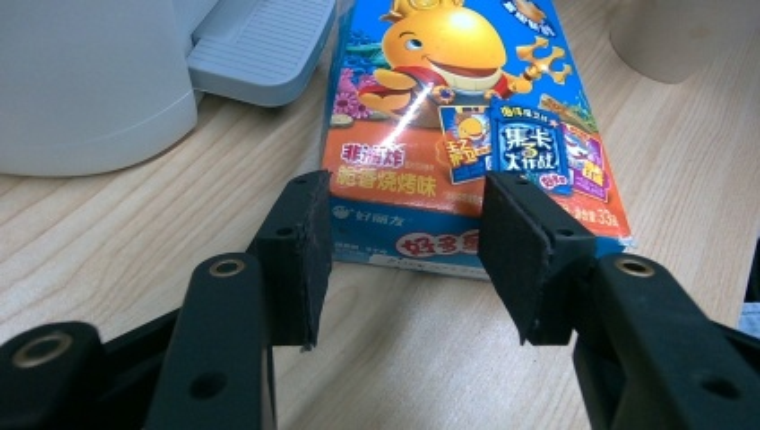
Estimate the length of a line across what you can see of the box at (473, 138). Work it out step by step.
True size ≈ 9.3 cm
Endpoints: (325, 138), (599, 138)
Size in the image = 599 − 325 = 274 px
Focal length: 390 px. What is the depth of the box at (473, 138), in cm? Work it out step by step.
Depth = focal length × true size / size in the image = 390 × 9.3 / 274 = 13.2 cm
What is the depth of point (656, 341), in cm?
5.4
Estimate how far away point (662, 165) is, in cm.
19.1
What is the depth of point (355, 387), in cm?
11.9
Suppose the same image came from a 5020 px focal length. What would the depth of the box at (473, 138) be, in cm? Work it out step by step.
Depth = focal length × true size / size in the image = 5020 × 9.3 / 274 = 170.4 cm
